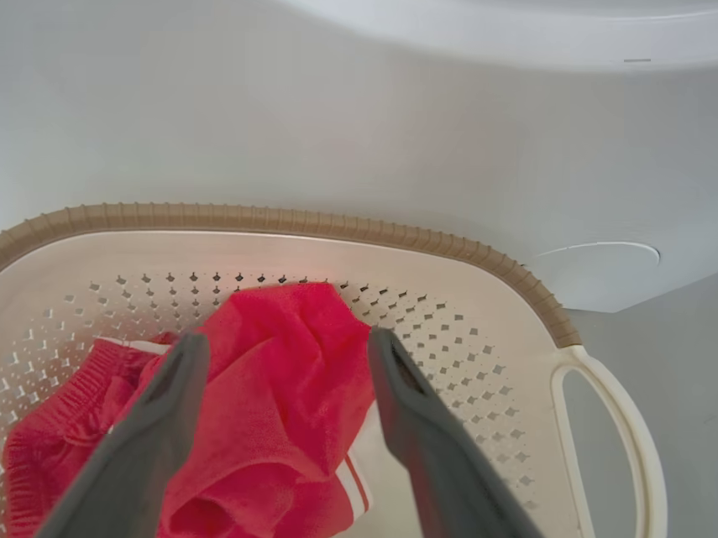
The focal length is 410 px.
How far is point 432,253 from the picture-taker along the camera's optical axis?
20.9cm

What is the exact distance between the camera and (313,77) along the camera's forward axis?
0.452 feet

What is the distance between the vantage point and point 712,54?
5.73 inches

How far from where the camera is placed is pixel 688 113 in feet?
0.562

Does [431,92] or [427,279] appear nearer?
[431,92]

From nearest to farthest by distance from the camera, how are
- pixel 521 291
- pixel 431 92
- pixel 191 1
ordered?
pixel 191 1
pixel 431 92
pixel 521 291

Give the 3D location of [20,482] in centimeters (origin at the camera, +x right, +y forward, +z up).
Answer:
(-13.9, 14.6, -8.9)

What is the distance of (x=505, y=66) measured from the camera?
142mm

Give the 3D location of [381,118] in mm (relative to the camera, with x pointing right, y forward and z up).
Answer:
(8, 159, 58)

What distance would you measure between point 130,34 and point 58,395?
5.90 inches

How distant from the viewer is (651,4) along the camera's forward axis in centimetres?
13.7

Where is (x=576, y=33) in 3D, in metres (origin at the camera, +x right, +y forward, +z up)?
(0.069, 0.138, 0.075)

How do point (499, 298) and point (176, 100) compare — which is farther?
point (499, 298)

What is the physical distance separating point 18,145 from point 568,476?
0.273 metres

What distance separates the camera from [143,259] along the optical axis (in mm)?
173

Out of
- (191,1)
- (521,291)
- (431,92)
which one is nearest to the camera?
(191,1)

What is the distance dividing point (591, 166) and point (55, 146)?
236mm

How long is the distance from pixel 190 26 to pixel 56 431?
0.168m

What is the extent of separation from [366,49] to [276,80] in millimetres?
32

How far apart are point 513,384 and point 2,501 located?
0.231m

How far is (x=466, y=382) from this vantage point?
233 millimetres

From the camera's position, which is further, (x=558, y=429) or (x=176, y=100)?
(x=558, y=429)

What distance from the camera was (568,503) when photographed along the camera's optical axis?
0.599ft
